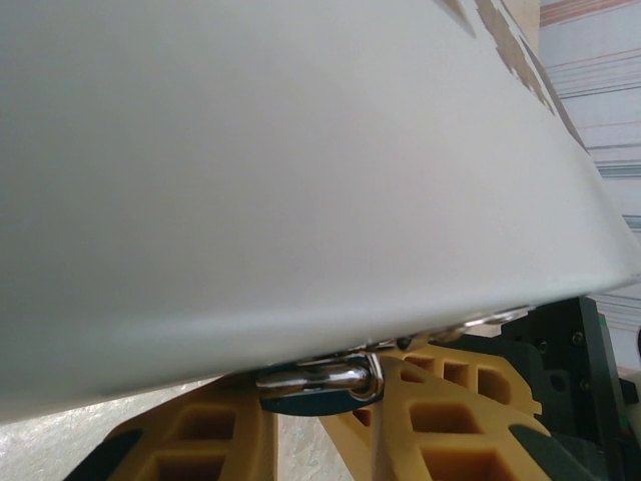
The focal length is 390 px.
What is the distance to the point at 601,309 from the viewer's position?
571 mm

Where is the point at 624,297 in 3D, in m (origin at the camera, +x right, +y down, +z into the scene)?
(0.438, 0.084, 0.549)

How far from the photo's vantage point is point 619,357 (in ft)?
1.859

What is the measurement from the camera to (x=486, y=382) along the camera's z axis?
4.99 inches

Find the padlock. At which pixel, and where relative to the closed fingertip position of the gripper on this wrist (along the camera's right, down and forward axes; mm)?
(321, 381), offset (0, -8, -23)

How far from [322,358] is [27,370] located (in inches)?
1.81

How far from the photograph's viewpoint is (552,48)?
562 millimetres

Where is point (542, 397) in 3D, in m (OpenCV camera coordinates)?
(0.071, 0.050, 0.122)

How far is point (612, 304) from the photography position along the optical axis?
1.840 feet

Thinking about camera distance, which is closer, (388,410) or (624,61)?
(388,410)

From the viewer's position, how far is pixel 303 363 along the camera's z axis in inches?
2.83

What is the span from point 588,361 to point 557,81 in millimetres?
577

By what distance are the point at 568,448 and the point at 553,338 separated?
4.0 centimetres

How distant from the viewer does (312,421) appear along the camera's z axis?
25.5 cm

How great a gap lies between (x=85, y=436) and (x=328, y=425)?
10.3 centimetres

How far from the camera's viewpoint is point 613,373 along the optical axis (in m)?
0.128

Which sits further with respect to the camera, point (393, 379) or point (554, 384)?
point (554, 384)

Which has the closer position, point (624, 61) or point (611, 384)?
point (611, 384)
